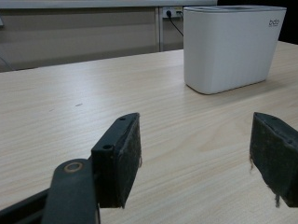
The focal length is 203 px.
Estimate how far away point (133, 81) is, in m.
0.337
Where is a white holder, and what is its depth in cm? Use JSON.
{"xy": [233, 46], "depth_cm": 27.2}
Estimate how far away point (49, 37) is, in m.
1.268
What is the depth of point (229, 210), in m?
0.141
